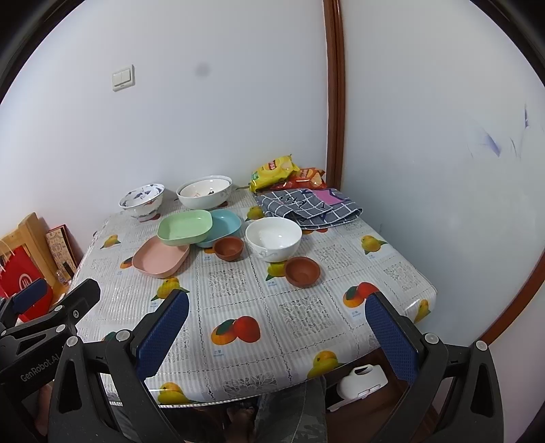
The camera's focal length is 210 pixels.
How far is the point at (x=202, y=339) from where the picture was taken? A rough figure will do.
The point at (x=202, y=339) sits about 306 millimetres away.

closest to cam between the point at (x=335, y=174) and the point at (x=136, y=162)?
Going with the point at (x=136, y=162).

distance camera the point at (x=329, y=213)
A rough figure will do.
Somewhere near 584 millimetres.

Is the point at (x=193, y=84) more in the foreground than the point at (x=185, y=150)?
Yes

